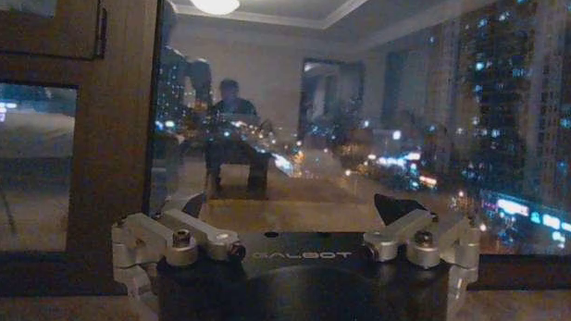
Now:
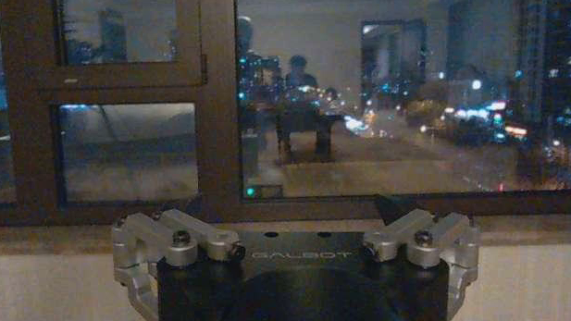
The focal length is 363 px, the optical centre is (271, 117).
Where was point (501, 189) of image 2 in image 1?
hidden
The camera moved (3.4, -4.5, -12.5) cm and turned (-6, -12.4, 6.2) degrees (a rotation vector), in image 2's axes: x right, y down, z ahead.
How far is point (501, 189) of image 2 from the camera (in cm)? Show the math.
Same point in image 1: hidden, so can't triangulate
Depth ≈ 103.7 cm
